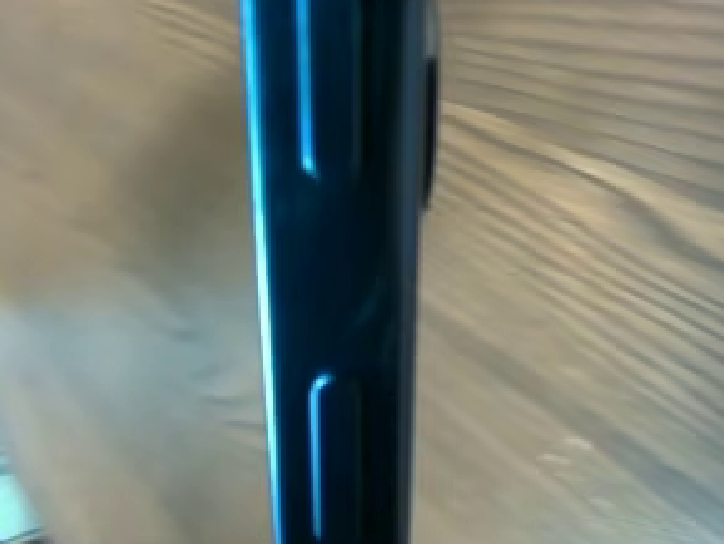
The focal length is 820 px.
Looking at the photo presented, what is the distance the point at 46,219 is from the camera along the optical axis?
63.2cm

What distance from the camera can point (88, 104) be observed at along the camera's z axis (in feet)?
1.85

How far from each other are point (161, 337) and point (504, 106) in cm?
27.9

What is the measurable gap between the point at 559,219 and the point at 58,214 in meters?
0.45

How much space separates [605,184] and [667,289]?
3.9 cm

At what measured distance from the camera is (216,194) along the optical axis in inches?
17.09

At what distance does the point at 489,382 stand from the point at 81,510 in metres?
0.41

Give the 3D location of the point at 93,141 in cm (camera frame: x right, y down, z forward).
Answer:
(-18.1, -8.7, 55.7)

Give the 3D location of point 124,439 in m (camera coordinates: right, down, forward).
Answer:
(-0.156, 0.111, 0.529)

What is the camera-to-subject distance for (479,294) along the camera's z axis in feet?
0.96

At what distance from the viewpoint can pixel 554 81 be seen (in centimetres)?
26.8

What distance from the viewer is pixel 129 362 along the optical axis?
0.52 m

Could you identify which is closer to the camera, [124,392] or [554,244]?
[554,244]

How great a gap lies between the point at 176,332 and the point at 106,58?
197 millimetres

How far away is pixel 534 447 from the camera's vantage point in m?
0.27

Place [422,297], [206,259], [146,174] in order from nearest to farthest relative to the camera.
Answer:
[422,297], [206,259], [146,174]

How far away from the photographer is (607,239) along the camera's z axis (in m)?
0.25

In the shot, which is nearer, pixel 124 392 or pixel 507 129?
pixel 507 129

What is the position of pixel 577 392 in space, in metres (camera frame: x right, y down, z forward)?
(0.070, 0.039, 0.262)

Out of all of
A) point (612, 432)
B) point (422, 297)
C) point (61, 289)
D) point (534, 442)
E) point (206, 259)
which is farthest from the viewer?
point (61, 289)

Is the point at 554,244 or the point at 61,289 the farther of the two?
the point at 61,289

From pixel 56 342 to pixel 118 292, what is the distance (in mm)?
124

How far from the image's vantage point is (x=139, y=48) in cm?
50.3
